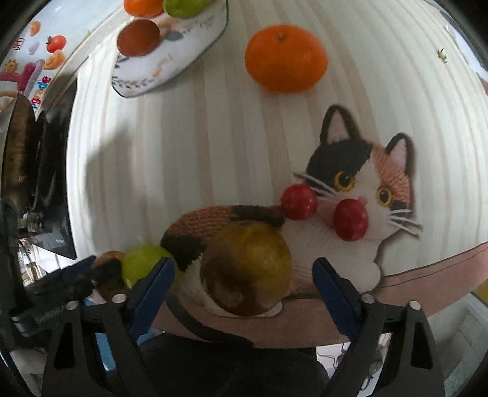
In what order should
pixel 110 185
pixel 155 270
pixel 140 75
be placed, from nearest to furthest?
pixel 155 270 → pixel 140 75 → pixel 110 185

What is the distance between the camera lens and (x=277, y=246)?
0.365 feet

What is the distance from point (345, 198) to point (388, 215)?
4.5 cm

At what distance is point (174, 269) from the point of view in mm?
110

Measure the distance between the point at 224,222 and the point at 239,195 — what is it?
0.028 metres

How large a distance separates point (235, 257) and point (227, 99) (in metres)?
0.133

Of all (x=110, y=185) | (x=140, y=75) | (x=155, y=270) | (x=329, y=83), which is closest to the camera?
(x=155, y=270)

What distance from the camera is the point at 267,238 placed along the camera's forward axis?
0.112 meters

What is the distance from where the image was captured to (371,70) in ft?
0.361

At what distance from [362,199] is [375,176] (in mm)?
22

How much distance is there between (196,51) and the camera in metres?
0.138

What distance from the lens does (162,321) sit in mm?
200

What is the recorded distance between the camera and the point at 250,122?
0.146 m

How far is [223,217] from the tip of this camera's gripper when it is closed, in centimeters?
4.6

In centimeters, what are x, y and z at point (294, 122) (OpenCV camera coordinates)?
(4.2, -6.8, 13.7)

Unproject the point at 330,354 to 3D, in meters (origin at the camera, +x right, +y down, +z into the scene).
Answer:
(0.542, 0.908, 0.800)

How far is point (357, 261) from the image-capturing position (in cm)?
13.4

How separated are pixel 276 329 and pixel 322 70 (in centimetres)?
22.8

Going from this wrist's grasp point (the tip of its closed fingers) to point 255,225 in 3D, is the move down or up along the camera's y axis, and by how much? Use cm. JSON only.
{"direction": "up", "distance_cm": 2.5}

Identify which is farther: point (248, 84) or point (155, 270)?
point (248, 84)

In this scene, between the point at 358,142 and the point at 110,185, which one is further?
the point at 110,185

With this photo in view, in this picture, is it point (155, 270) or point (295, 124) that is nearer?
point (155, 270)

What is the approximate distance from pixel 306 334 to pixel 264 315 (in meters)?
0.050

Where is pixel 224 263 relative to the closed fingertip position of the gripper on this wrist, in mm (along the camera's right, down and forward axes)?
(-11, -4, -23)

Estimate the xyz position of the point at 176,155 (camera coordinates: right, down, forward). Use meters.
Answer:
(-0.063, -0.049, 0.167)

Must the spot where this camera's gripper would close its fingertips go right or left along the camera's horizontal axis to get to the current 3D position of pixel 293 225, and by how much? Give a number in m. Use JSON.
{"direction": "right", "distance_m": 0.039}

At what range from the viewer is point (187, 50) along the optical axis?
0.144 m
